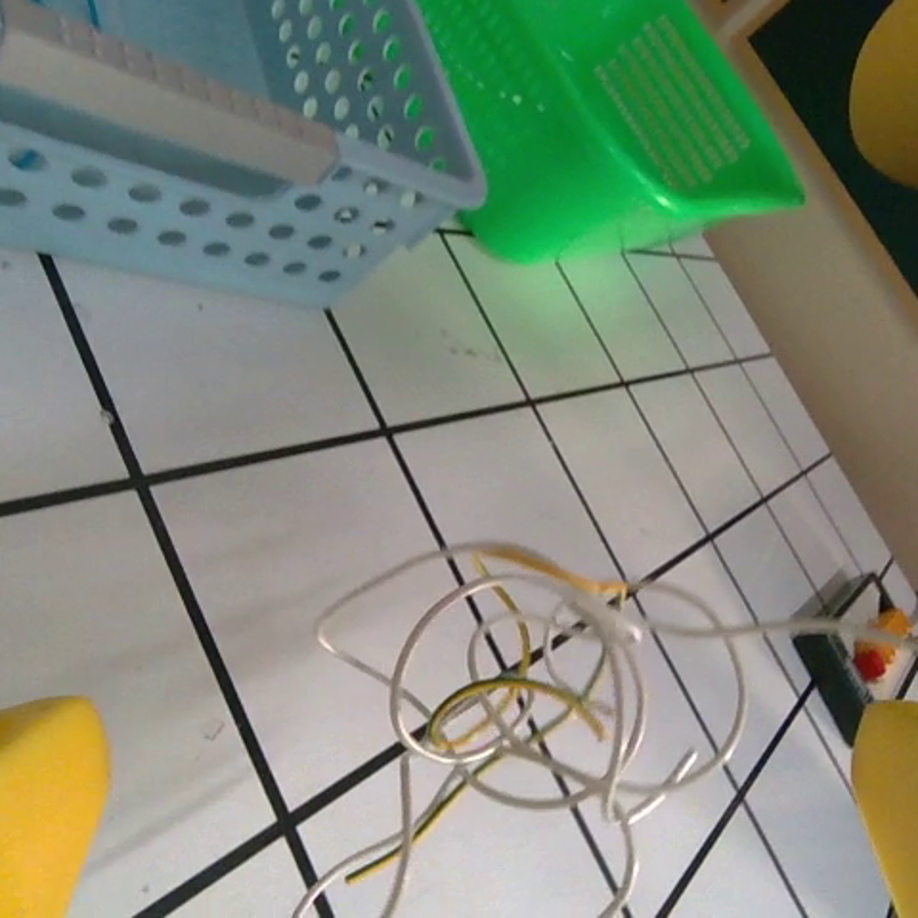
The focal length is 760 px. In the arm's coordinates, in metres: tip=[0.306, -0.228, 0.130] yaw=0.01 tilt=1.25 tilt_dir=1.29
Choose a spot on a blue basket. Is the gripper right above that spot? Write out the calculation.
Blue basket: at (148, 213)
Going straight down, the gripper lands at: (116, 878)
Gap right in the picture ≈ -0.052 m, after correcting for the viewing angle (in raw pixels, the point is right of the landing spot)
Gap up in the picture ≈ 0.157 m
Picture right, in the arm's axes = (cos(yaw), sin(yaw)) = (cos(0.01), sin(0.01)) = (1.000, 0.010)
Picture up, in the arm's axes = (-sin(yaw), cos(yaw)) = (-0.010, 1.000)
Move = gap right × picture right + gap up × picture up = -0.052 × (1.000, 0.010) + 0.157 × (-0.010, 1.000) = (-0.054, 0.156) m
New position = tip + move = (0.306, -0.228) + (-0.054, 0.156) = (0.252, -0.072) m
Distance to move = √((-0.054)² + 0.156²) = 0.165 m
Lined up (within 0.02 m)? 0.165 ≥ 0.02, so no
